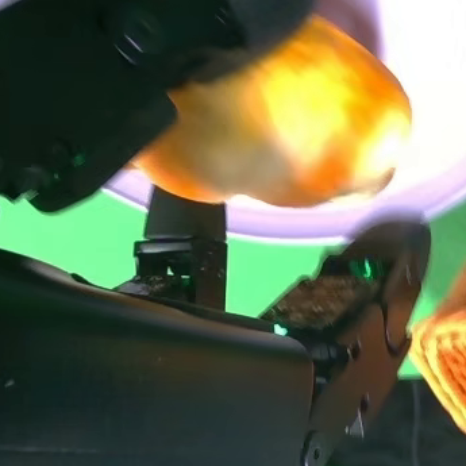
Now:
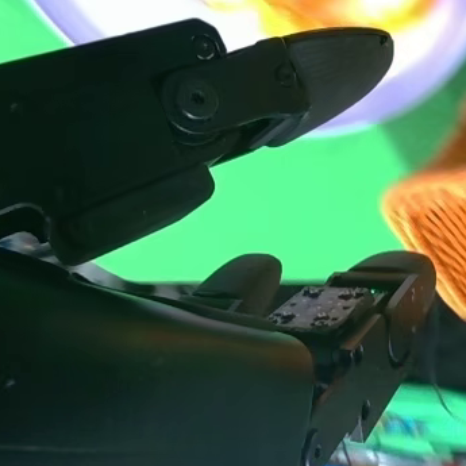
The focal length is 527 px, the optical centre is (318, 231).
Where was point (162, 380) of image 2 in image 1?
on the gripper
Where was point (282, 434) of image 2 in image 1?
on the gripper
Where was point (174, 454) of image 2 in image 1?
on the gripper
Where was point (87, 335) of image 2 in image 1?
on the gripper
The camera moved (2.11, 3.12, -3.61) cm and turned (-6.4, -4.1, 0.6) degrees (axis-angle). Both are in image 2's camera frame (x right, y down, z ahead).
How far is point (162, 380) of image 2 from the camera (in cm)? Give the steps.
In image 1: it moves with the camera, so can't triangulate
Estimated depth ≈ 8.0 cm
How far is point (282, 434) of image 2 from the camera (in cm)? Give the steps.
In image 1: it moves with the camera, so can't triangulate
Estimated depth ≈ 10.1 cm
